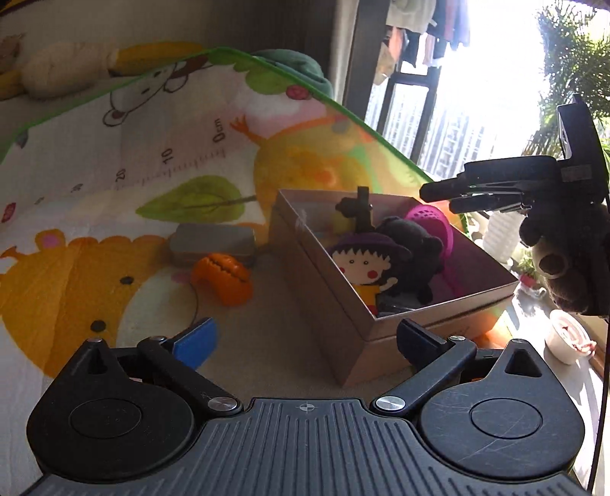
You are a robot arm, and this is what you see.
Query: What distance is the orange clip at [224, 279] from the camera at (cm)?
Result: 22.4
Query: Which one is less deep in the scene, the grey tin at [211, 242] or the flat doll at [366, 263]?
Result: flat doll
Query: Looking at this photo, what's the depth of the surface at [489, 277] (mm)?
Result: 255
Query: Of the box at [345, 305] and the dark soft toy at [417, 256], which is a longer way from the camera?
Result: dark soft toy
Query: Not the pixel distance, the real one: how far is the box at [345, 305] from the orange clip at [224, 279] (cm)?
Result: 10.4
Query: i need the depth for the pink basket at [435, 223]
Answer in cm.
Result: 30.1
